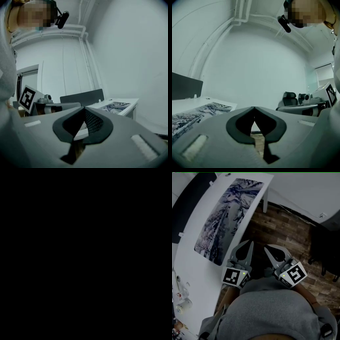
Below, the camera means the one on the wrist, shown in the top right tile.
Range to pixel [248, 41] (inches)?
Around 42.2 in.

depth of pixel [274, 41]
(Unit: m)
Roughly 1.310 m.

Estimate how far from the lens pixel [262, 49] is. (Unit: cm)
Its depth is about 113.3 cm.

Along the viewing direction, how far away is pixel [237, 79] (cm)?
I'd say 90.1 cm.

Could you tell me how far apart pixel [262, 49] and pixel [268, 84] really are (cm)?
It's about 93.1 cm.

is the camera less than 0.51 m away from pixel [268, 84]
No

